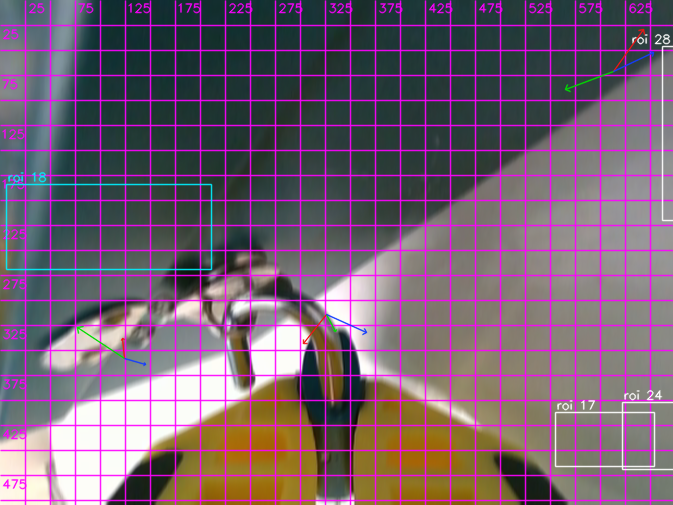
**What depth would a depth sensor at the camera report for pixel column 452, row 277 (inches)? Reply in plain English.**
About 3.6 inches.

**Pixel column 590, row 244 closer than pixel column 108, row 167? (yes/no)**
no

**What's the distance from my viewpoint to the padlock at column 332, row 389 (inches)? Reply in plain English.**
Looks like 3.0 inches.

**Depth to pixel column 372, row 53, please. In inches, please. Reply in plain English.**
It's 1.8 inches away.

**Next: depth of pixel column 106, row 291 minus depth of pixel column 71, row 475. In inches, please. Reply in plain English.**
Just about -16.1 inches.

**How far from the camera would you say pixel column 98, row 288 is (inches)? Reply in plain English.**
Roughly 2.6 inches from the viewpoint.

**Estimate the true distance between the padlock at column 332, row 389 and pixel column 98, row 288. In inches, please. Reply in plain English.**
Roughly 1.7 inches in a straight line.

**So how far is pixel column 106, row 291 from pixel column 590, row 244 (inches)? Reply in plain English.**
Best guess: 3.1 inches.

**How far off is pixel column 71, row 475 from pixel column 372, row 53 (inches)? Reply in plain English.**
The distance is about 23.3 inches.

